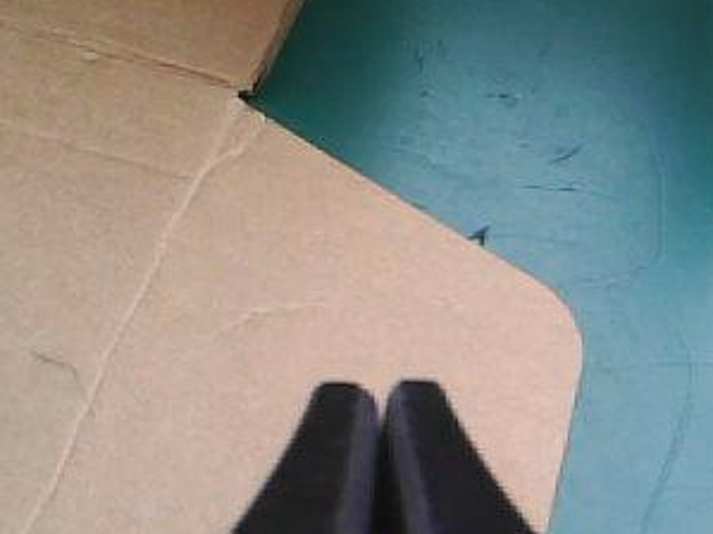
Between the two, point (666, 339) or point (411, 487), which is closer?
point (411, 487)

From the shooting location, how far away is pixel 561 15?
1.026 feet

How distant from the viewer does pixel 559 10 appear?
314 millimetres

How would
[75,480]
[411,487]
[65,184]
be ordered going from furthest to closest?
[65,184]
[75,480]
[411,487]

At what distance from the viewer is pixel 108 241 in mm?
272

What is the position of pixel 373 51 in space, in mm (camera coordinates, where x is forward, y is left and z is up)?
(303, -4, 56)

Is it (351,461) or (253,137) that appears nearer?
(351,461)

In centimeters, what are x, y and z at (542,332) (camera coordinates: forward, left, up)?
(26.7, -4.2, -1.5)

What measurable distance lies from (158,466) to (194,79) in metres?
0.10

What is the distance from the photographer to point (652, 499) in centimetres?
25.1

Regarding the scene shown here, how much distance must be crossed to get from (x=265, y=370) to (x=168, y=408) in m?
0.02

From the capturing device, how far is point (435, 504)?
95 millimetres

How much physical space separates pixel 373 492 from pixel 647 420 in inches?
6.80

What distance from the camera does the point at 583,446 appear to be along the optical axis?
255mm

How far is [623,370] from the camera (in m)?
0.26

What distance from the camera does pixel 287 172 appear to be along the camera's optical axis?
0.28m

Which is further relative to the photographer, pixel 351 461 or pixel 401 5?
pixel 401 5

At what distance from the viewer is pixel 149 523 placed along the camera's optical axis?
0.797 feet

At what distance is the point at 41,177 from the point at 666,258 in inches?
5.86

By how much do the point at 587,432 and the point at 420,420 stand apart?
0.510 ft

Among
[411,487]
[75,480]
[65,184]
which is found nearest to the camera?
[411,487]

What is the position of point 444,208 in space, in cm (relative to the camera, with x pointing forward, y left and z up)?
(28.2, -2.1, 1.4)
